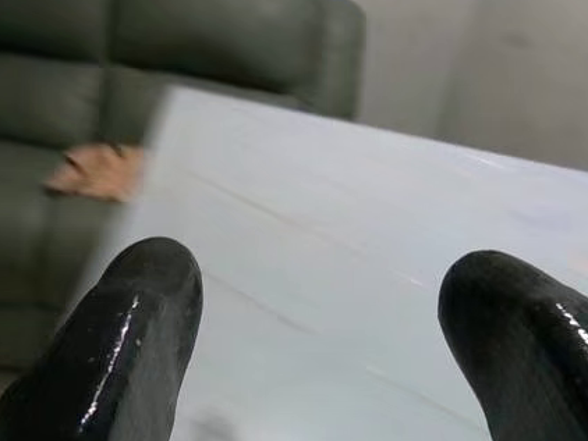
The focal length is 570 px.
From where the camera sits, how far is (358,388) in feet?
0.919

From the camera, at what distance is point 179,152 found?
21.20 inches

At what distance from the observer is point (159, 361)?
7.5cm

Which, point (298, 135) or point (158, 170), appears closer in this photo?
point (158, 170)

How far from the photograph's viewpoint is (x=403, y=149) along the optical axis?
0.785 metres

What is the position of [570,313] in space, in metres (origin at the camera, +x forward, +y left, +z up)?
(0.074, -0.036, -0.012)

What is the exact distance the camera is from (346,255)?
414mm

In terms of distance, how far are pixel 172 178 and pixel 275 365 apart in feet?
0.767

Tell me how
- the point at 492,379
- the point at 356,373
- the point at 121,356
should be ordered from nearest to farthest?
the point at 121,356 → the point at 492,379 → the point at 356,373

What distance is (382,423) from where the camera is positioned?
26.2 centimetres

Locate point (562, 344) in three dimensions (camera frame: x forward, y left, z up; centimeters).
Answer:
(7.1, -3.3, -1.5)

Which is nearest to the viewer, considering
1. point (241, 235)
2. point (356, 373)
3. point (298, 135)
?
point (356, 373)

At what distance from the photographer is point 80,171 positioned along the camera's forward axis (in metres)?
1.027

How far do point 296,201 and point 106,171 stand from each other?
664 millimetres

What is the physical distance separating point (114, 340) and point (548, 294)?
0.190ft

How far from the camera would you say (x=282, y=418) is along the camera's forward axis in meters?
0.250

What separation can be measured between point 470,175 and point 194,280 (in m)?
0.696

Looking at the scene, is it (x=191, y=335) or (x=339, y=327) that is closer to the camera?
(x=191, y=335)

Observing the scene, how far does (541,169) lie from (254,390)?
0.691 m

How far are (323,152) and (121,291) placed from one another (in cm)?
64.4

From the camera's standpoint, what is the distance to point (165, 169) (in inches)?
19.24

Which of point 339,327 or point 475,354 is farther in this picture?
point 339,327

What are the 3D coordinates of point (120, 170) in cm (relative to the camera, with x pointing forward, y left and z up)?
(107.0, 33.0, 9.5)
